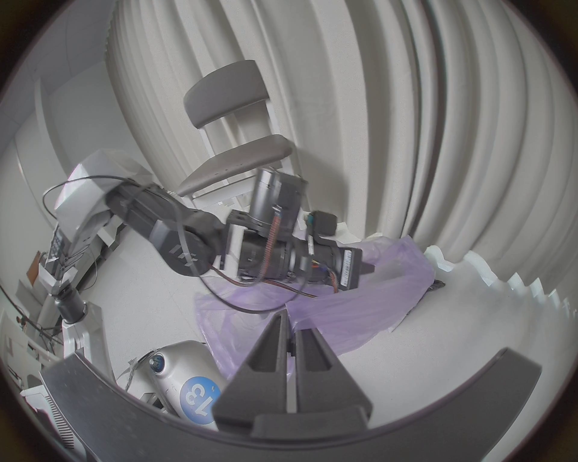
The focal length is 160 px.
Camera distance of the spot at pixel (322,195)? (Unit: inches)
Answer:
It's roughly 24.0 inches from the lens.
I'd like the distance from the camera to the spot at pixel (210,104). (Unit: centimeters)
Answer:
About 50.7 centimeters from the camera.
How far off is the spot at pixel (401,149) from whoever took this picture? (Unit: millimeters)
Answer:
Approximately 295 millimeters.
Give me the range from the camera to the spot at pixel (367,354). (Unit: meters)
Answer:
Approximately 0.348 meters.
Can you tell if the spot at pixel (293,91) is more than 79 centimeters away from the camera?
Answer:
no
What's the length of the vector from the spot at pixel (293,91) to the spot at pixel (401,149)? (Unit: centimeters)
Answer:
Around 33.1 centimeters.
